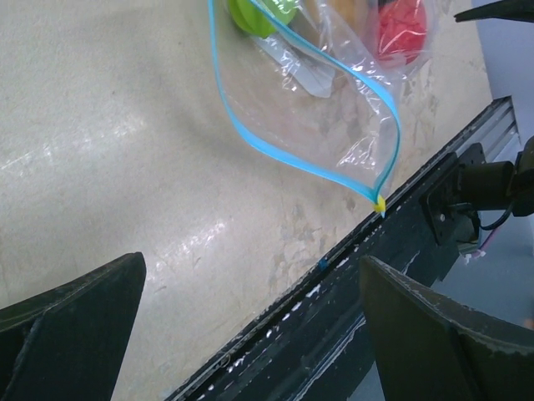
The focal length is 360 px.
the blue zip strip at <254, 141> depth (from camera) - 10.7 inches
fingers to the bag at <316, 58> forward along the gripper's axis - 8.7 inches
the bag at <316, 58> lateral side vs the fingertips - right
